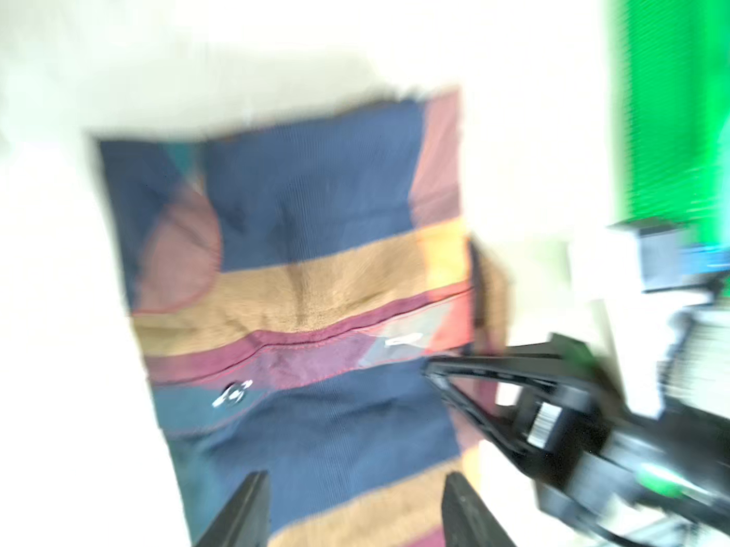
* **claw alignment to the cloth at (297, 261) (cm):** left by 3.3; up by 0.7
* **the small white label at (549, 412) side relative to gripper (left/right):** right
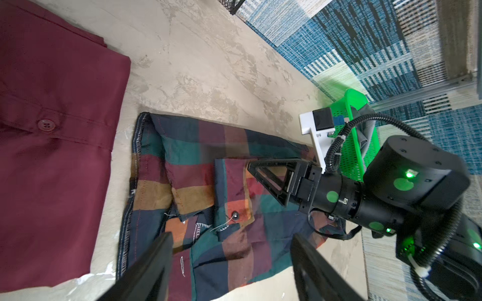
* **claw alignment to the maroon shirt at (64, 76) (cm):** left by 17.8; up by 6.8
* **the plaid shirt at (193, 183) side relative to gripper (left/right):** left
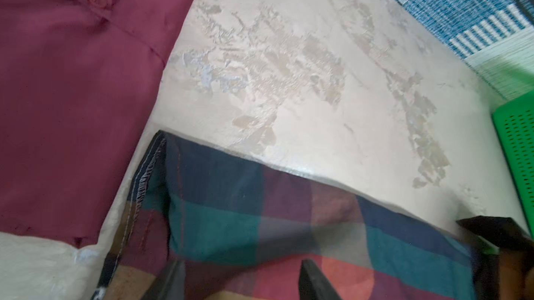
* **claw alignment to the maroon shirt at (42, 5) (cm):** left by 12.6; up by 8.2
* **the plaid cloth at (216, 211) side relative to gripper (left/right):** left
